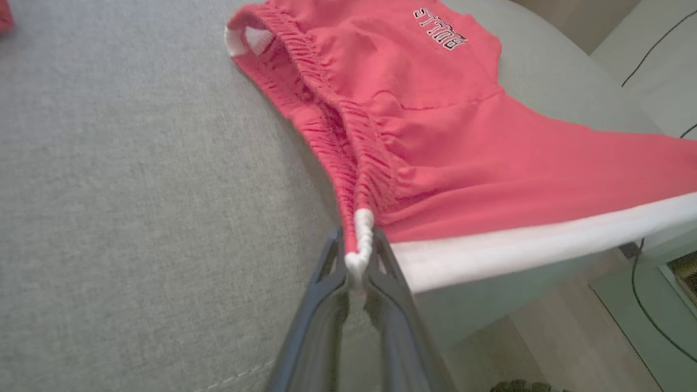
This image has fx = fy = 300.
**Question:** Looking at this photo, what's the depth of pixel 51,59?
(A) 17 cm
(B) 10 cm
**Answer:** (A) 17 cm

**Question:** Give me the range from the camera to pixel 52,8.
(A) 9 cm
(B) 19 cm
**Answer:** (B) 19 cm

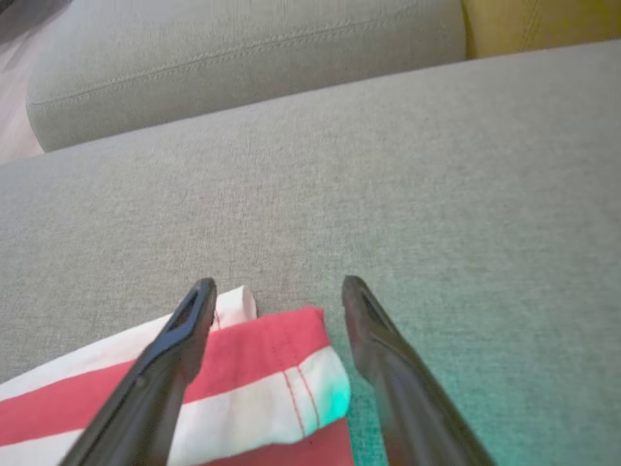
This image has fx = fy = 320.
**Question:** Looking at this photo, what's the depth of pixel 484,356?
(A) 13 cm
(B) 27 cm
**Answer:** (A) 13 cm

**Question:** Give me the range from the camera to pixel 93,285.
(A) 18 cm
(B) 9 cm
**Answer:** (A) 18 cm

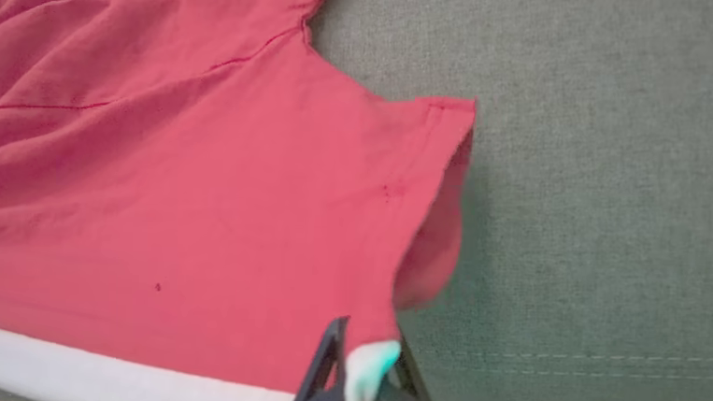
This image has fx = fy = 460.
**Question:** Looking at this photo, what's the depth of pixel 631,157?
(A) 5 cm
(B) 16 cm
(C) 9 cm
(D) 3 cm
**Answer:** (B) 16 cm

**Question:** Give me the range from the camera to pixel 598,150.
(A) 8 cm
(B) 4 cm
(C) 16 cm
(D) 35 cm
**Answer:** (C) 16 cm

